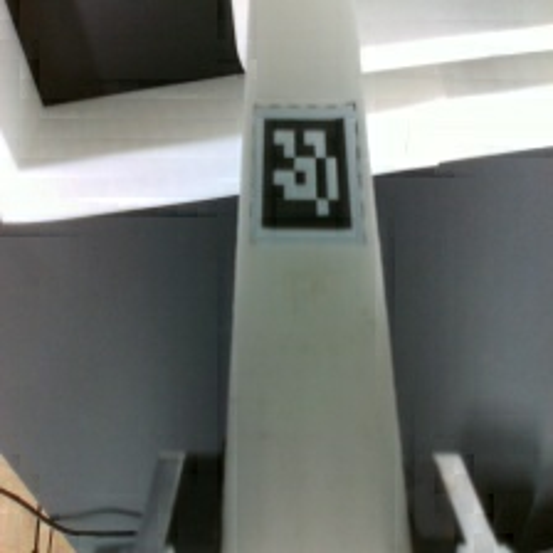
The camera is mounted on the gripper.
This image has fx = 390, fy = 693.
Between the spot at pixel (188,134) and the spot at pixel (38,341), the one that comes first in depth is the spot at pixel (188,134).
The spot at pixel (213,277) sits 26.6 cm from the camera.
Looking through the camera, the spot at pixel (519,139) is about 18.3 cm away.
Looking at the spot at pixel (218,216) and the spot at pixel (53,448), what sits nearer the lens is the spot at pixel (218,216).
